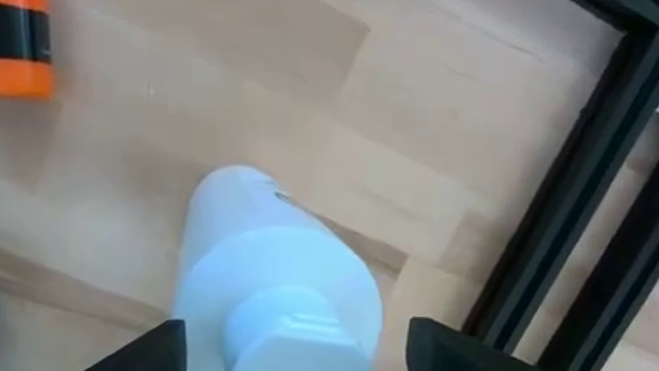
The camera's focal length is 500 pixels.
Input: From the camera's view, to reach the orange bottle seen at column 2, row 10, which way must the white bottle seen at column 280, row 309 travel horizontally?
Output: left
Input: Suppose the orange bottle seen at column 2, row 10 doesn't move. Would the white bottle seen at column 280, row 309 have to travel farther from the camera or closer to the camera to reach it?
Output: farther
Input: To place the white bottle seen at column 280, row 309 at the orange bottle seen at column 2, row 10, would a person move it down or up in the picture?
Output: up
